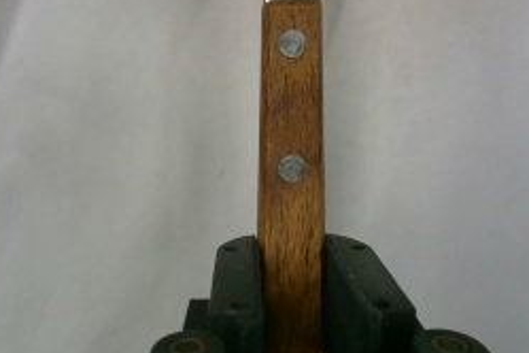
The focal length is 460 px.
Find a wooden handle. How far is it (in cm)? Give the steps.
Pixel: (292, 200)
Opposite edges: (257, 223), (323, 223)
Size in the image = 323 - 257 = 66 px
Real size: about 1.2 cm
Depth = focal length * real size / size in the image = 460 * 1.2 / 66 = 8.4 cm
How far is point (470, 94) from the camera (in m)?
0.15
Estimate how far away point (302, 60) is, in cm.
8.7
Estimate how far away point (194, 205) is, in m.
0.15
